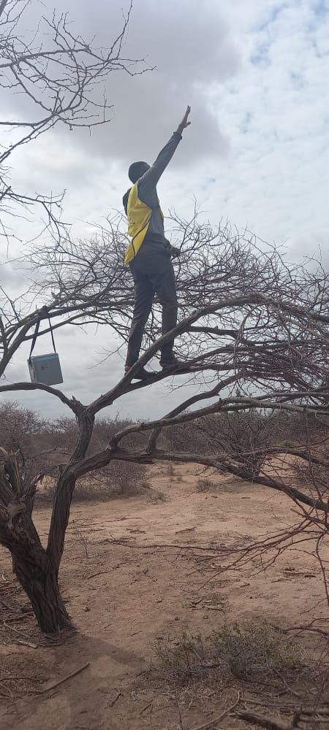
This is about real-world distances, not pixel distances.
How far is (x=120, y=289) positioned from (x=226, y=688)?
3303 mm

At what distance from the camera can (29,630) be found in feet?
16.3

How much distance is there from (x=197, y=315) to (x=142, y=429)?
95 centimetres

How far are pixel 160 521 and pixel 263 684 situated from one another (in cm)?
694

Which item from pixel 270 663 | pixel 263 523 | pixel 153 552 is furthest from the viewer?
pixel 263 523

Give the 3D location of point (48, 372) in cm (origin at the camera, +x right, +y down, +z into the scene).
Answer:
(-96, 6, 448)

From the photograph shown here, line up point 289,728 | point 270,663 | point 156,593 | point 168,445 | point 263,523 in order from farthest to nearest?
point 168,445 → point 263,523 → point 156,593 → point 270,663 → point 289,728

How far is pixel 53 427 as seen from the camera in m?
16.2

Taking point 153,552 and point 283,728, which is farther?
point 153,552

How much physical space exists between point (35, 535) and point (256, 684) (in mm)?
2063

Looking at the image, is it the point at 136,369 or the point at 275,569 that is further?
the point at 275,569

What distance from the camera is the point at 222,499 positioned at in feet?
42.6

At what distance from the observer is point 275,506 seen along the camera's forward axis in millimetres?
11609

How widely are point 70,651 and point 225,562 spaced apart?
308 cm

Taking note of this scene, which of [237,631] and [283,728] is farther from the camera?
[237,631]

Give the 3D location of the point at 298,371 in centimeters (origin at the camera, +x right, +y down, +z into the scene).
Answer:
(68, 4, 275)

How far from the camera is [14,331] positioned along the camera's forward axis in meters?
5.47

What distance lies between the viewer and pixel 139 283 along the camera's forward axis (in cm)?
414

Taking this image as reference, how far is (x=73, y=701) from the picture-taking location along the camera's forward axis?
3.71m

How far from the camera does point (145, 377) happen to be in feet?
14.0

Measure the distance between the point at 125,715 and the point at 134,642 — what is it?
1324mm

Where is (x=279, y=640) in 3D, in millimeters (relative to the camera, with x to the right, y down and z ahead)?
(909, 2180, 4273)

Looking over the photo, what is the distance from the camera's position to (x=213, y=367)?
375 cm
